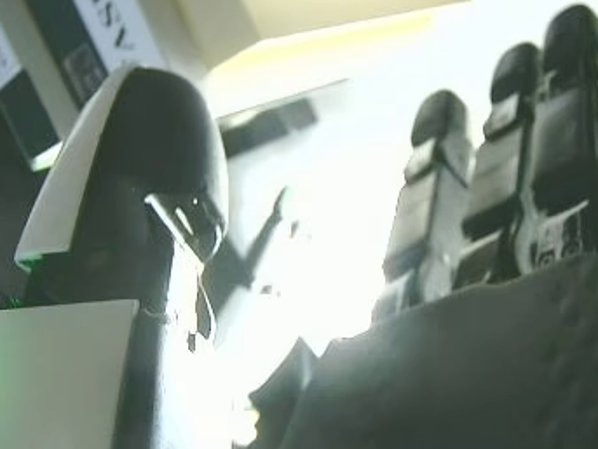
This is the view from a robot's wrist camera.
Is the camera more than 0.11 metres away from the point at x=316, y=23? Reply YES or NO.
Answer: YES
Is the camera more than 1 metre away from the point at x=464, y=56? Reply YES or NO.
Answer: NO
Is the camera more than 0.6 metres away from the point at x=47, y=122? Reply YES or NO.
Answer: NO
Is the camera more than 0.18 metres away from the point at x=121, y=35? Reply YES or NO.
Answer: YES
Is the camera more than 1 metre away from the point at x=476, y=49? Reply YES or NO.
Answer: NO
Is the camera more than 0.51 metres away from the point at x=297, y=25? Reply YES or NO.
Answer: NO
